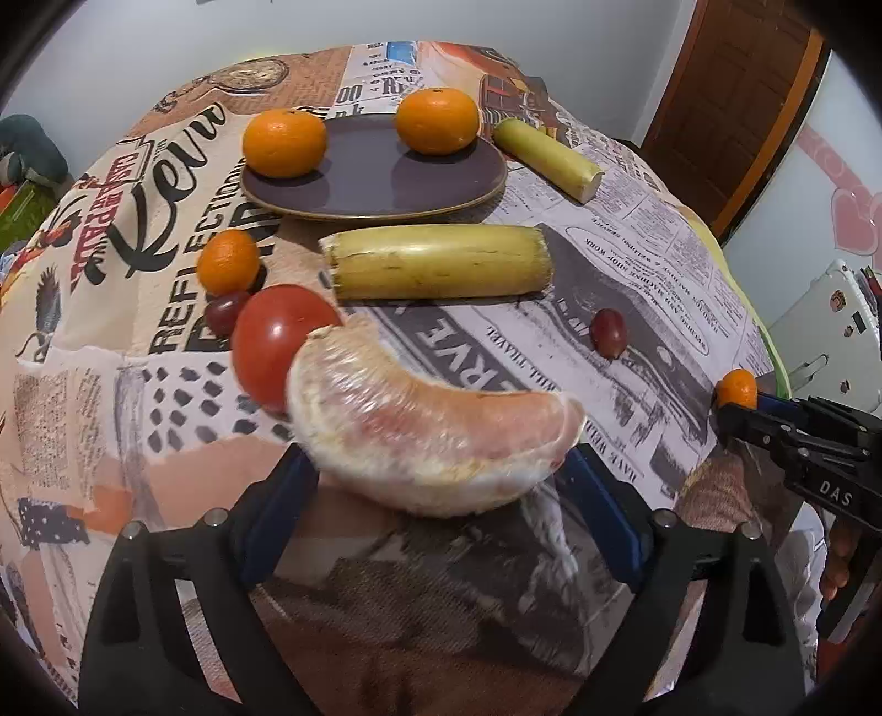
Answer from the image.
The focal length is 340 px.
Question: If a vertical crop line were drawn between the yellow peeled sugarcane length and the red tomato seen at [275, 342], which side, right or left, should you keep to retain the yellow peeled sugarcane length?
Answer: right

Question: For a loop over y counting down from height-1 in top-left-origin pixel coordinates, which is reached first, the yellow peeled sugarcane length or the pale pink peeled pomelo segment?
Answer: the pale pink peeled pomelo segment

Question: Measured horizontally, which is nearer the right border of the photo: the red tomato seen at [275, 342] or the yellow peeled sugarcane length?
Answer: the yellow peeled sugarcane length

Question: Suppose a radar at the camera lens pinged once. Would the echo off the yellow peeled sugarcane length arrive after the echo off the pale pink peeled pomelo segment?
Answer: yes

